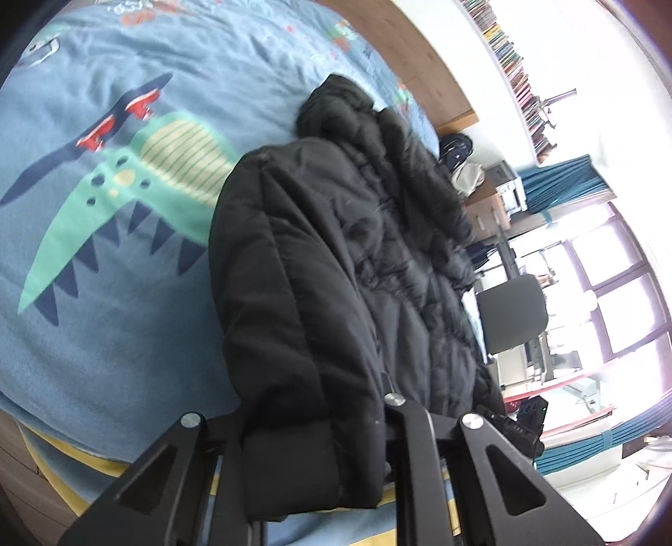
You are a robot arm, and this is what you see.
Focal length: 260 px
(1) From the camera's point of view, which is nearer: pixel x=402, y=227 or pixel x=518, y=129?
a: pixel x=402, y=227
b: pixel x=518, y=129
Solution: a
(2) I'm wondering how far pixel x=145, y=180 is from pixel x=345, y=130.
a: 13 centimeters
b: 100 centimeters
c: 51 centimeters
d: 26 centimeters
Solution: d
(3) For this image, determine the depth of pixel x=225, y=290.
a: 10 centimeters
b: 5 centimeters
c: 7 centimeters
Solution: a
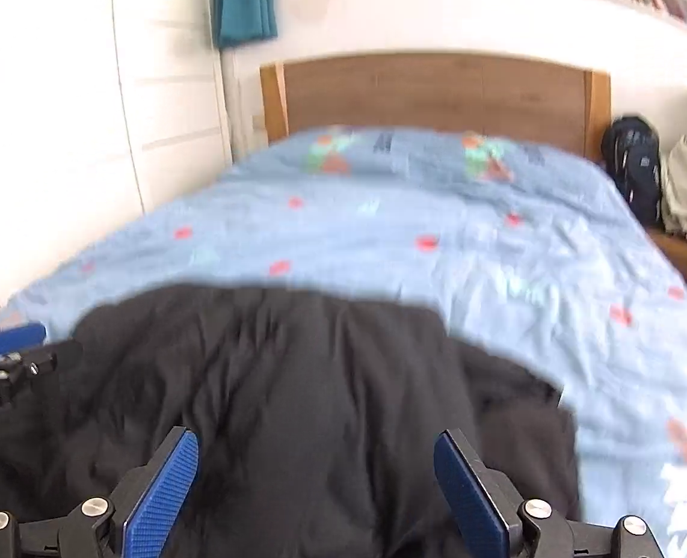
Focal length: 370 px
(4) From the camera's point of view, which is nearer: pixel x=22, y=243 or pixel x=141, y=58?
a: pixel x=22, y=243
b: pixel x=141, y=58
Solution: a
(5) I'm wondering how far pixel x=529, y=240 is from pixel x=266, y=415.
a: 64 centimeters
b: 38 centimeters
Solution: a
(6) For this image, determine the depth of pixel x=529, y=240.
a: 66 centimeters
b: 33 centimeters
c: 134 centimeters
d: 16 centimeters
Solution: a
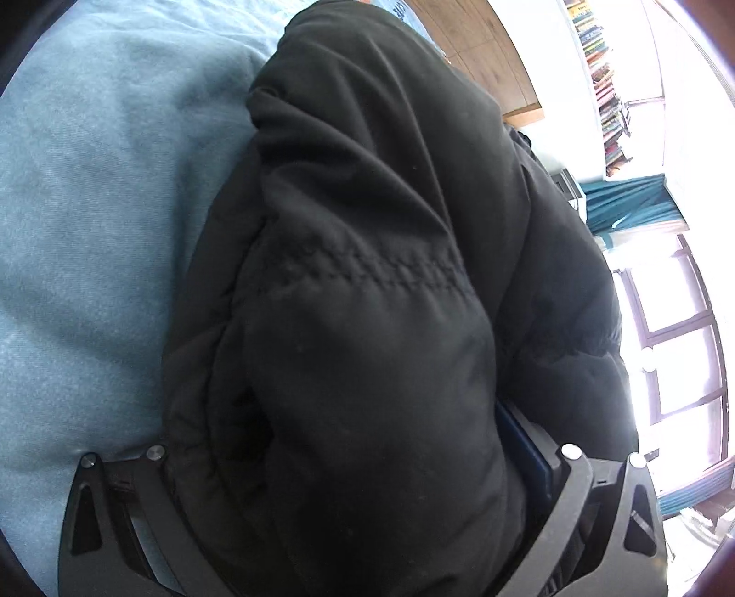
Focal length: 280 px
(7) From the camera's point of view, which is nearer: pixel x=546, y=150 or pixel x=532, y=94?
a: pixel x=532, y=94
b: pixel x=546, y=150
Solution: a
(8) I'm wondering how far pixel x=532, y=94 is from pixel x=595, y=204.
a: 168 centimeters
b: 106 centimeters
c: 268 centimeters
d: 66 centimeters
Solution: b
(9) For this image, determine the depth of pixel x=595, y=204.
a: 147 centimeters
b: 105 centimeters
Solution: a
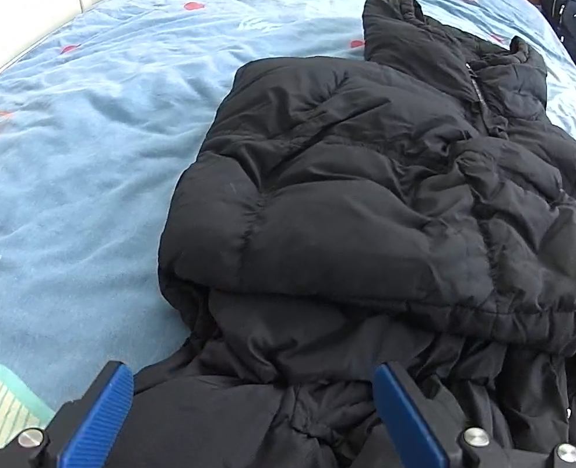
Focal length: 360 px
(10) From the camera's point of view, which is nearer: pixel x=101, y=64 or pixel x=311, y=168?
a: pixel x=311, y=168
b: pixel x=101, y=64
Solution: a
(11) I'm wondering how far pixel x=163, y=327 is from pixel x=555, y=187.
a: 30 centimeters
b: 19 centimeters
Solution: a
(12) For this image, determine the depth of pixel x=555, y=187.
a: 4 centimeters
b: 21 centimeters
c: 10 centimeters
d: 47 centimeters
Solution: b
